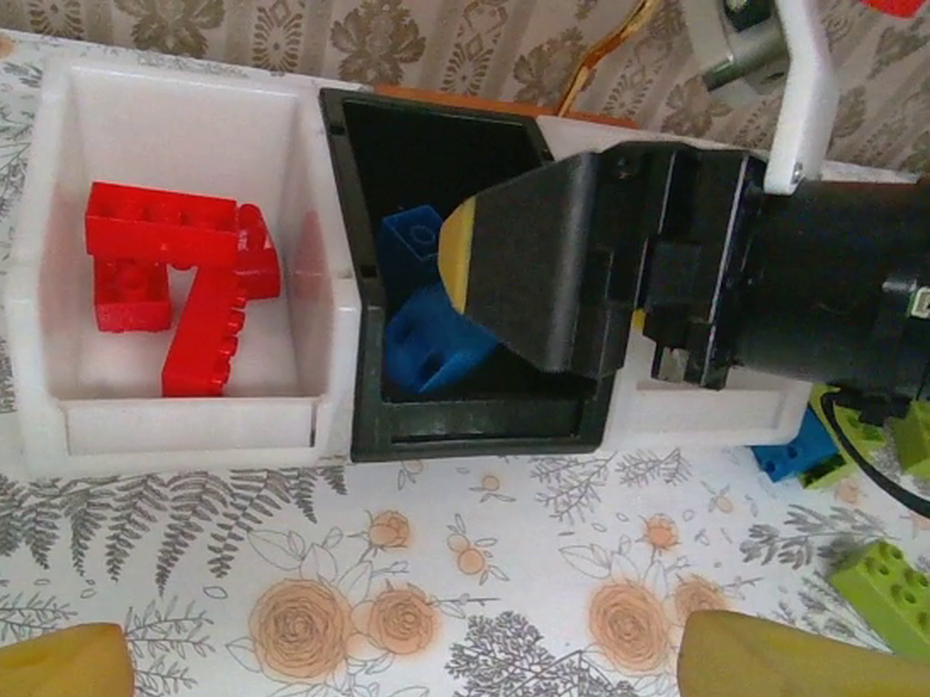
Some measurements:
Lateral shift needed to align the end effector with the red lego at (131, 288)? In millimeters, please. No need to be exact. 121 to the left
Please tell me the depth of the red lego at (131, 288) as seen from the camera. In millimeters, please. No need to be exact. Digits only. 300
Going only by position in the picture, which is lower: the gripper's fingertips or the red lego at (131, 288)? the gripper's fingertips
